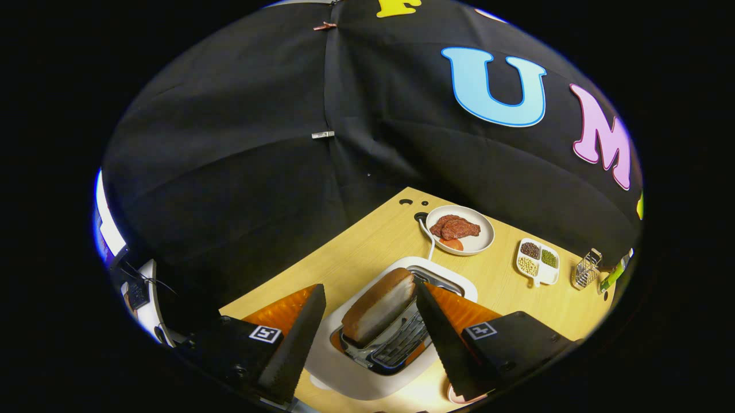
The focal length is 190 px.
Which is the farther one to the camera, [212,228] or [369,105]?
[369,105]

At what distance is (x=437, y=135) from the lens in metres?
0.571

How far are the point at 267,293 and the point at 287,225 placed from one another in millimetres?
455

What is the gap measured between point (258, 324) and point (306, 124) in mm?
767

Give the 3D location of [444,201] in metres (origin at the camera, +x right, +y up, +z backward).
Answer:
(0.269, 0.058, -0.676)

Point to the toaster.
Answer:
(368, 378)

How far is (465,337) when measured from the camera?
0.062 m

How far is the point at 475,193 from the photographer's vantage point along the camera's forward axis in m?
0.597

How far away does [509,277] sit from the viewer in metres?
0.355

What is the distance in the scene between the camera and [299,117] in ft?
1.955

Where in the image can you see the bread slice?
[380,306]

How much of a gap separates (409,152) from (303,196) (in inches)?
18.79

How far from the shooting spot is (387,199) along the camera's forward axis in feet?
2.862

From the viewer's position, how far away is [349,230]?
52.9 centimetres

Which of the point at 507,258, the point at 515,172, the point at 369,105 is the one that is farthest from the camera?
the point at 369,105

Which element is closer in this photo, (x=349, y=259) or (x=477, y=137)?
(x=349, y=259)

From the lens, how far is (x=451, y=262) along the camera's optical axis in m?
0.422

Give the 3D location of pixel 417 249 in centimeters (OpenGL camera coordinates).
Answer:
(11.1, -10.3, -46.2)

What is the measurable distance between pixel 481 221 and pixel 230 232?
858mm
